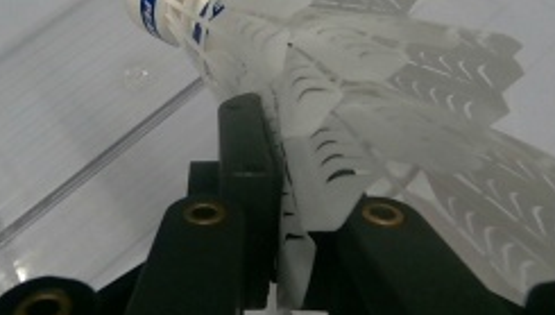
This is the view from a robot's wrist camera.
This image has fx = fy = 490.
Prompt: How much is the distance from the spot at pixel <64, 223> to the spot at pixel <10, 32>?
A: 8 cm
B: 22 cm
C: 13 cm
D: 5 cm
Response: C

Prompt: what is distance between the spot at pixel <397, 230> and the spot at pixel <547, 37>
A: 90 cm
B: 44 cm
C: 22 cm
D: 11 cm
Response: C

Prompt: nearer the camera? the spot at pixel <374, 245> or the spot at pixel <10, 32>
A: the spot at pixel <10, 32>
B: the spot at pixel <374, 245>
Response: B

